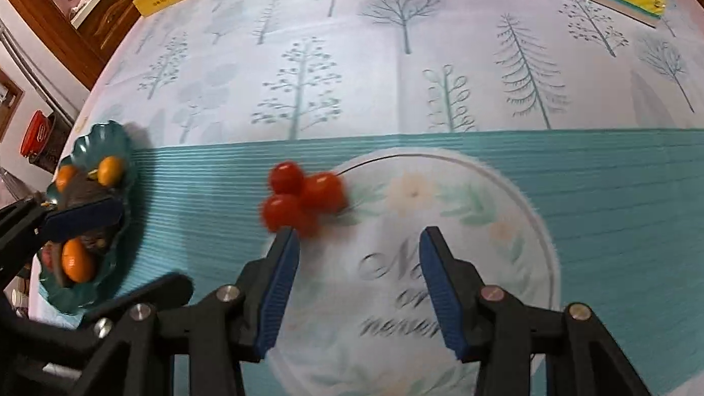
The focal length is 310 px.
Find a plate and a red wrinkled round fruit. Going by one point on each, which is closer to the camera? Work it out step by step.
Plate: at (105, 139), depth: about 28.8 cm
Red wrinkled round fruit: at (285, 178), depth: about 20.7 cm
Compare the depths: 20.7 < 28.8
Closer: red wrinkled round fruit
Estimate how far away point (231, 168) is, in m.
0.247
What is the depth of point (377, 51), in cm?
27.9
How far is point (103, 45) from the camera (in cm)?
95.1
